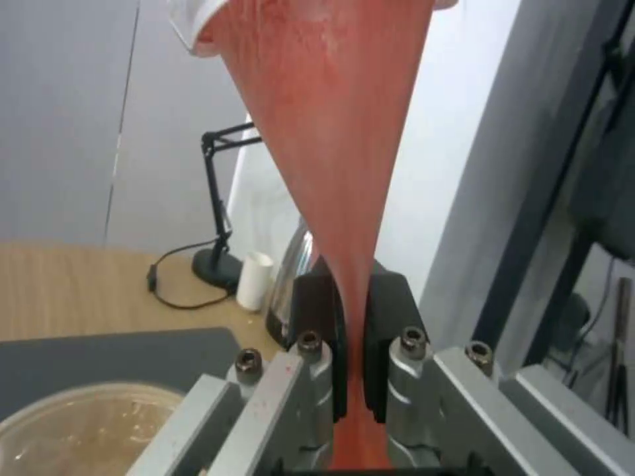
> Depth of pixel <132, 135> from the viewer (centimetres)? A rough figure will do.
105 cm.
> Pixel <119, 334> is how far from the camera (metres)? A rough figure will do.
0.55 m.
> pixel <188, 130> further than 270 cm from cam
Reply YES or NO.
NO.
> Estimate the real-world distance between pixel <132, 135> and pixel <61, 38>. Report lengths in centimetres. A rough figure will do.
25 cm.
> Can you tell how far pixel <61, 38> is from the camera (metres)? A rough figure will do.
0.89 m.
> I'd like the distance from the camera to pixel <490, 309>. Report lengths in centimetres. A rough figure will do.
68 cm.
